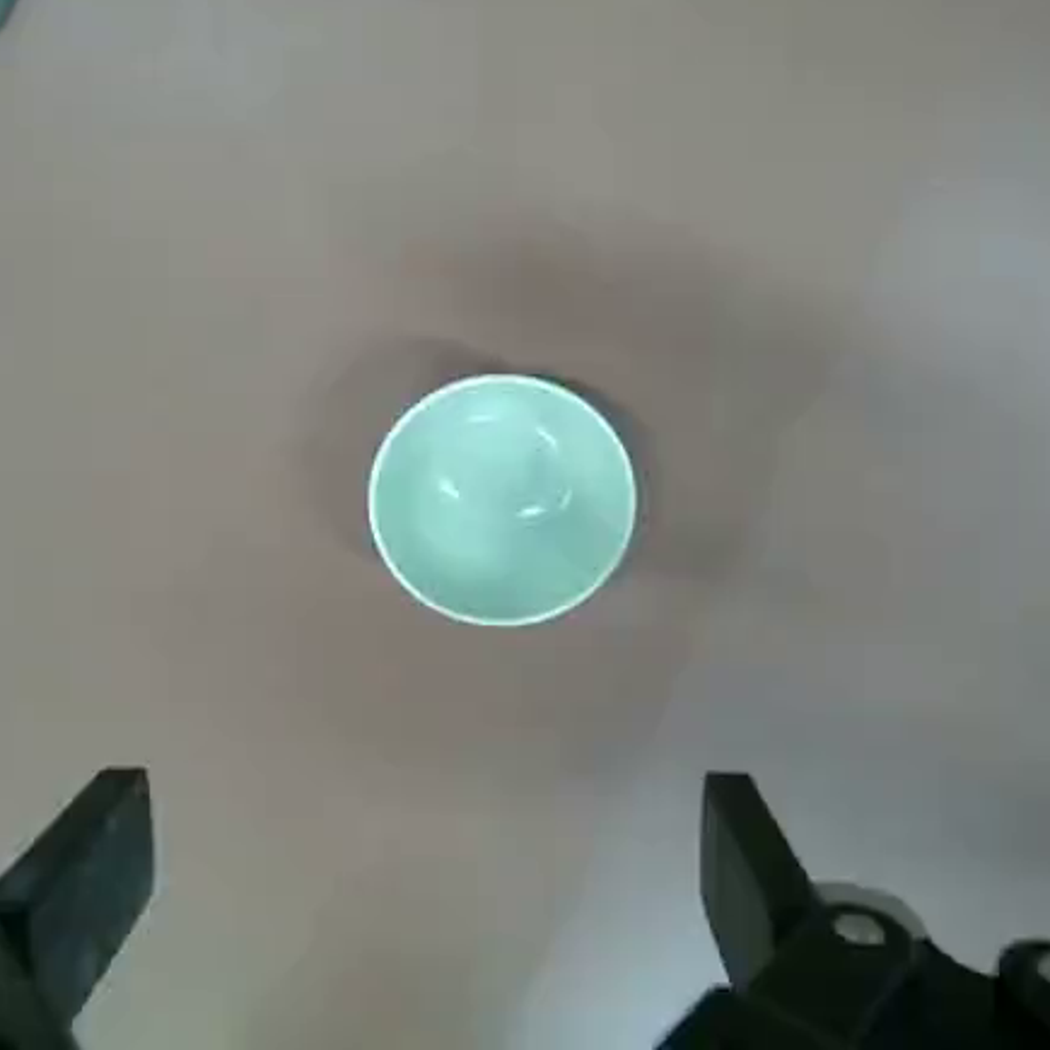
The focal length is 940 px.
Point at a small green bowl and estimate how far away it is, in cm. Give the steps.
Pixel: (503, 500)
Opposite edges: (368, 500), (636, 500)
Apparent size = 636 − 368 = 268 px
True size ≈ 12.4 cm
Distance = focal length × true size ÷ apparent size = 940 × 12.4 ÷ 268 = 43.5 cm
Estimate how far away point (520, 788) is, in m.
0.54
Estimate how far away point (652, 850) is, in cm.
55.0
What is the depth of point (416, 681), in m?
0.51
